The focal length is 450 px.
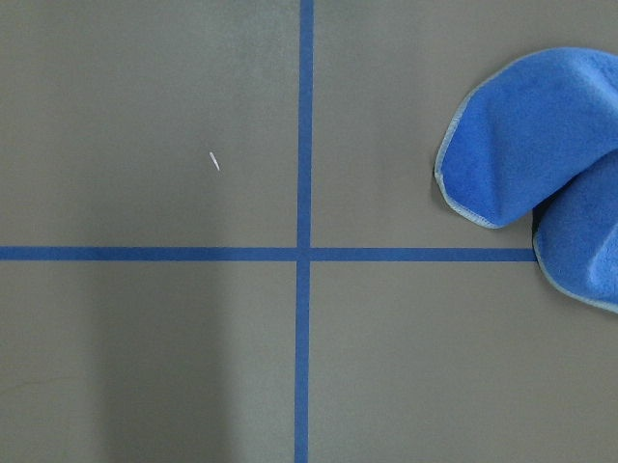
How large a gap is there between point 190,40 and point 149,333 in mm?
215

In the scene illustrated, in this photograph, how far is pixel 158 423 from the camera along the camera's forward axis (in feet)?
1.068

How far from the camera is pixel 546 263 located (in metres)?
0.327

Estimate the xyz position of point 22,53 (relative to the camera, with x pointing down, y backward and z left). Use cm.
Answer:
(-12.7, -31.9, 20.7)

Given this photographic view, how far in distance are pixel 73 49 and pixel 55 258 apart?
0.151 metres

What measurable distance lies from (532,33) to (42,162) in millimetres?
377

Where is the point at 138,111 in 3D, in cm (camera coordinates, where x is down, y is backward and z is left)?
(-8.6, -32.4, 12.4)

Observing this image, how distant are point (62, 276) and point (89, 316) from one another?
3.5 cm

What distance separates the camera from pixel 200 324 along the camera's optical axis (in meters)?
0.327

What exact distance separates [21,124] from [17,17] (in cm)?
7.7

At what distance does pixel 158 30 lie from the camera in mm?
324

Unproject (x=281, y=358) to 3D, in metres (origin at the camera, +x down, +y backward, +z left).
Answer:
(0.095, -0.330, 0.021)

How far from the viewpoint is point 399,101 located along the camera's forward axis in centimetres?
33.3

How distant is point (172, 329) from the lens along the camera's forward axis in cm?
32.6

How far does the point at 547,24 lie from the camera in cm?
34.0

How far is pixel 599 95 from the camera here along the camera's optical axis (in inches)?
10.54

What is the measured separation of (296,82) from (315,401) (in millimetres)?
237

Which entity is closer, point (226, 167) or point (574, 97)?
point (574, 97)

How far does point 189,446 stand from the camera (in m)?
0.327

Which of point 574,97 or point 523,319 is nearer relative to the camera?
point 574,97
